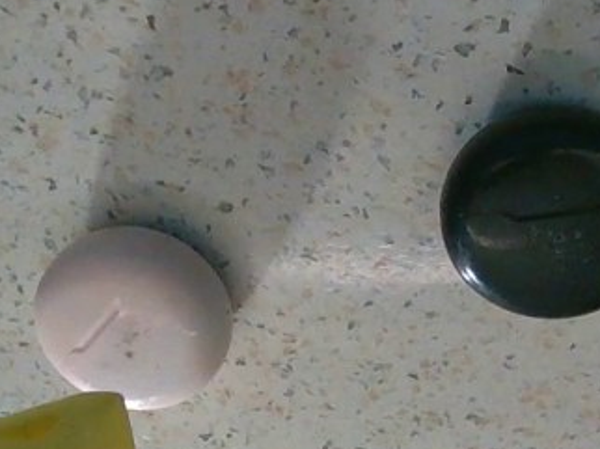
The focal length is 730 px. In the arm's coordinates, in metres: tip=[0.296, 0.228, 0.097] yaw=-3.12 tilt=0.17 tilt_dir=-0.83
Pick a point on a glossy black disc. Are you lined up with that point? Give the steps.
Glossy black disc: pixel (556, 211)
Where the gripper would land: (424, 183)
Error right in the image ≈ 0.028 m
Error up in the image ≈ 0.001 m
Image right, in the arm's axes = (cos(yaw), sin(yaw)) = (cos(-3.12), sin(-3.12)) = (-1.000, -0.022)
Image up, in the arm's axes = (-sin(yaw), cos(yaw)) = (0.022, -1.000)
Move = error right · image right + error up · image up = 0.028 · (-1.000, -0.022) + 0.001 · (0.022, -1.000) = (-0.028, -0.002) m
Goal = tip + move = (0.296, 0.228) + (-0.028, -0.002) = (0.268, 0.226) m
Distance to move = √((-0.028)² + (-0.002)²) = 0.028 m
Lined up (within 0.02 m)? 0.028 ≥ 0.02, so no
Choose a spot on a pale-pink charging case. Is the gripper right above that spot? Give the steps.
Pale-pink charging case: pixel (133, 315)
Where the gripper would land: (424, 183)
Error right in the image ≈ -0.069 m
Error up in the image ≈ -0.029 m
Image right, in the arm's axes = (cos(yaw), sin(yaw)) = (cos(-3.12), sin(-3.12)) = (-1.000, -0.022)
Image up, in the arm's axes = (-sin(yaw), cos(yaw)) = (0.022, -1.000)
Move = error right · image right + error up · image up = -0.069 · (-1.000, -0.022) + (-0.029) · (0.022, -1.000) = (0.068, 0.031) m
Goal = tip + move = (0.296, 0.228) + (0.068, 0.031) = (0.364, 0.259) m
Distance to move = √(0.068² + 0.031²) = 0.075 m
Lined up (within 0.02 m)? 0.075 ≥ 0.02, so no
